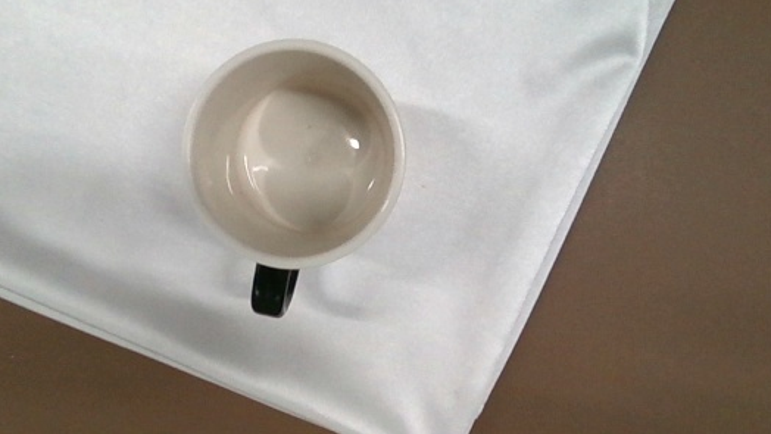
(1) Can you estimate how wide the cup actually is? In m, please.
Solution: ~0.097 metres
